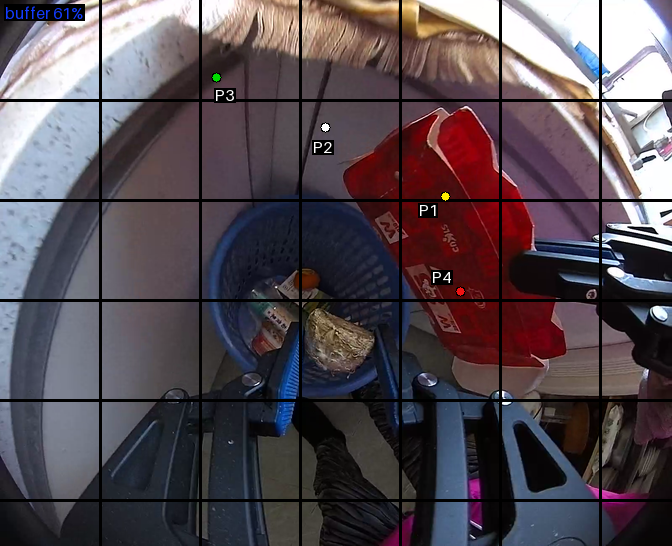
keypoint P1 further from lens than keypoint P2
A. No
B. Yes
A
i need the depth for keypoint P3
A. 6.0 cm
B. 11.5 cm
B
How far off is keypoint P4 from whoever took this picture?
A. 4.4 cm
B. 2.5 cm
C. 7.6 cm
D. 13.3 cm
D
